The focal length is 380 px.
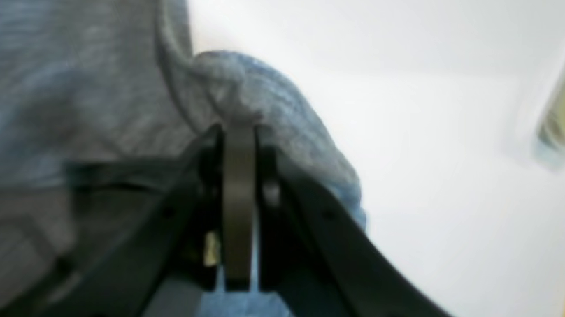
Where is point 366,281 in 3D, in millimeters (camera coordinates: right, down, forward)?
(14, 22, 67)

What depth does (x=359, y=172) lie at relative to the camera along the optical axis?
221mm

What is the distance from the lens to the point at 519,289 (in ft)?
0.91

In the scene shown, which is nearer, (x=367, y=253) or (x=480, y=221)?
(x=367, y=253)

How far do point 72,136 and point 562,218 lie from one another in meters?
0.32

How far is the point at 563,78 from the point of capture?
276mm

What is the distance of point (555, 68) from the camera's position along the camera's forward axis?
27.3 cm

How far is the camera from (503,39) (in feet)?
0.83

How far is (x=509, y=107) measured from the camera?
0.26m

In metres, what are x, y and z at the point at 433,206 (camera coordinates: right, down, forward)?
(0.092, 0.030, 0.243)

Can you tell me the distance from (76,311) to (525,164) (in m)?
0.29

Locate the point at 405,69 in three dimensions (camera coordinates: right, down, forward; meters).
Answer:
(0.068, -0.049, 0.227)

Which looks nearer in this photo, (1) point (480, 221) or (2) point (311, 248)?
(2) point (311, 248)

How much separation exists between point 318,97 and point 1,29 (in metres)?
0.15

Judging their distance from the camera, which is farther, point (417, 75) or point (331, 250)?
point (417, 75)

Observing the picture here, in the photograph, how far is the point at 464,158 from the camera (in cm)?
24.9

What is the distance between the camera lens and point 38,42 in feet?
0.50

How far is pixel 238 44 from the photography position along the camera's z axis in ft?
0.62

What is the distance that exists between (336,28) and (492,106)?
0.385ft
